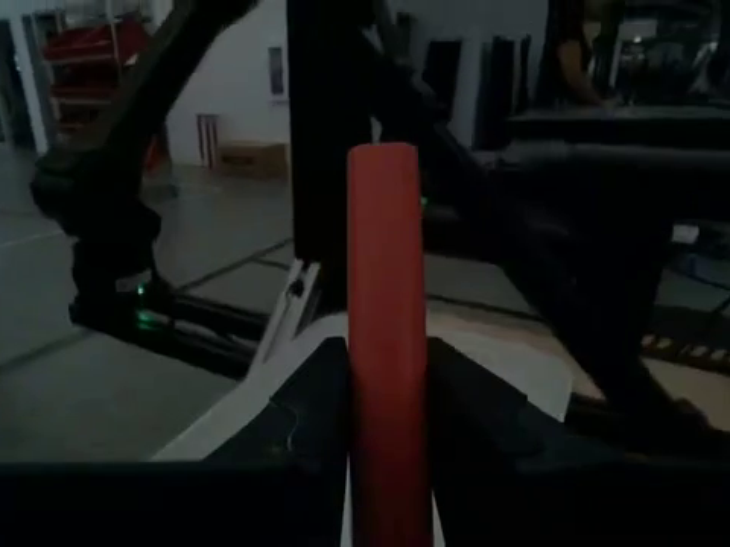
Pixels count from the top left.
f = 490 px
The distance from the camera to the red block at 382,382 comes out to 9 cm.
Between pixel 560,368 and pixel 67,81, the one lying at greater depth is pixel 67,81.
Out of pixel 685,163 and pixel 558,365, the one further from the camera is pixel 685,163.
The distance from the camera to pixel 555,263 comes out to 25 cm.
Measured from the camera, pixel 101,151 is 40 cm away.
